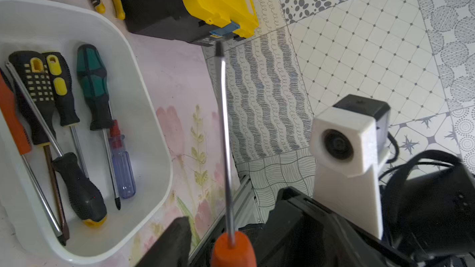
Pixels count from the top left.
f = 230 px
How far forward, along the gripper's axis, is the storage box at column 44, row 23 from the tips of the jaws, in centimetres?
about 19.8 centimetres

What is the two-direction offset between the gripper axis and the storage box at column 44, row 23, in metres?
left: 0.237 metres and up: 0.047 metres

